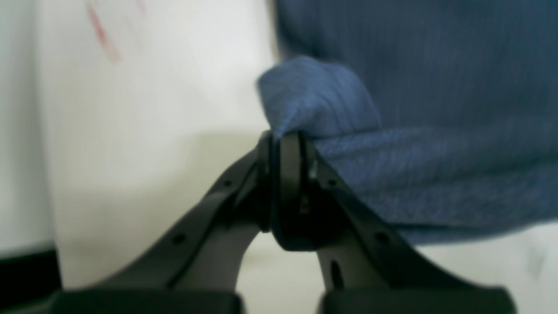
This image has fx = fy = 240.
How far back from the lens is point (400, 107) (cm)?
17.3
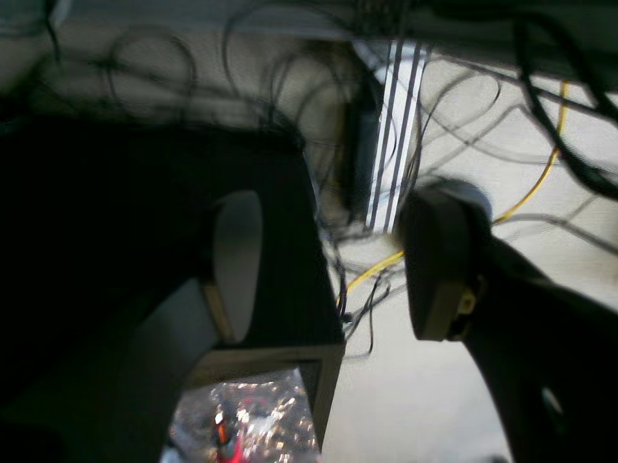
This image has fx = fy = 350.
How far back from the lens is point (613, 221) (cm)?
84.2
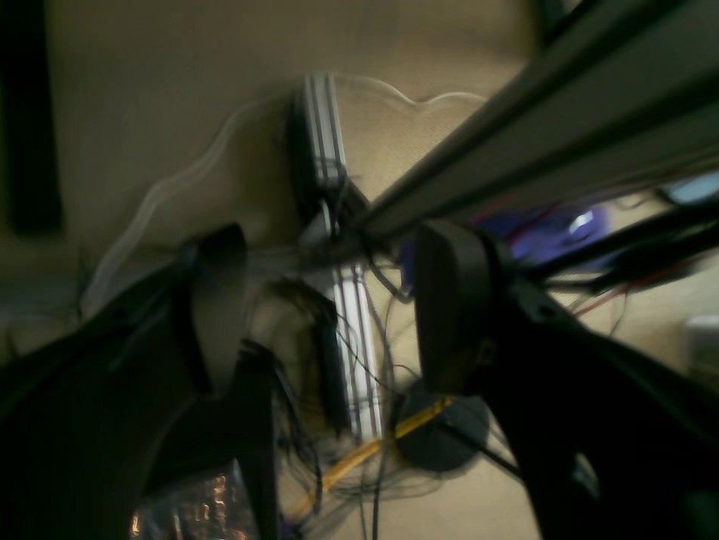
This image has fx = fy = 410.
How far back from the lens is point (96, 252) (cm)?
58.5
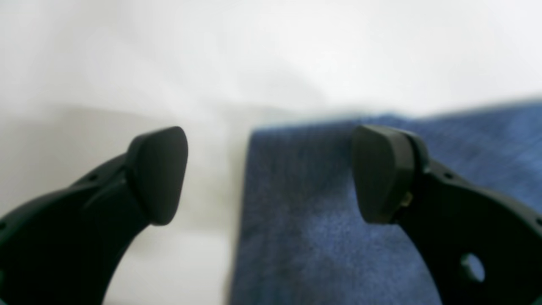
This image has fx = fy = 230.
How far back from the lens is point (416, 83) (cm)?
13.6
